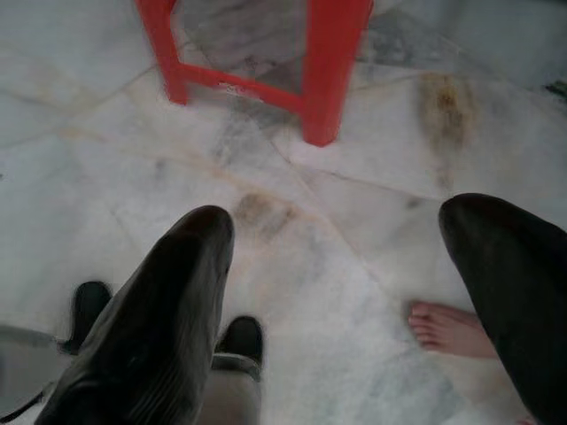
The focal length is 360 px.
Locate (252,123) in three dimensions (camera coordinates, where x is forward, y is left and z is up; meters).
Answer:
(0.688, 0.061, 0.159)

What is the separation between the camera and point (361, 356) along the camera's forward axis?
0.630 meters

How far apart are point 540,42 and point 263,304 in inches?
31.95

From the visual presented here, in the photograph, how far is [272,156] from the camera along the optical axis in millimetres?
680

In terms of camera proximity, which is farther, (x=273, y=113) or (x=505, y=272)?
(x=273, y=113)

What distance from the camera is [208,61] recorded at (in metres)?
0.700

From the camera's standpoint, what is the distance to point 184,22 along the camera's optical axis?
0.716 meters

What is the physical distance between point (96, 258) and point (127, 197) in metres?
0.124

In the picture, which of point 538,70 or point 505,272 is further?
point 538,70

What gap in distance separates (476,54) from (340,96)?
1.369 ft

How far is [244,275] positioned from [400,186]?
33.3 centimetres

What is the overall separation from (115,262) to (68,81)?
369mm

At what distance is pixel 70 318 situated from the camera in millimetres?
631

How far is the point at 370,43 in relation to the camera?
72.0 cm

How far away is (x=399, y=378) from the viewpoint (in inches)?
24.71

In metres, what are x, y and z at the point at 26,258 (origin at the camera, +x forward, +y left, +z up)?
(0.643, 0.465, -0.095)

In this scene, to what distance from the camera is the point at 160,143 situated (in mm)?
680

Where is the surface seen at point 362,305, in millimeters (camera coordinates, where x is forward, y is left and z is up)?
(642, -140, -176)

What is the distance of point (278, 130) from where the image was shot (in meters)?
0.686

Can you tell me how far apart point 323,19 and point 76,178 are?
21.22 inches
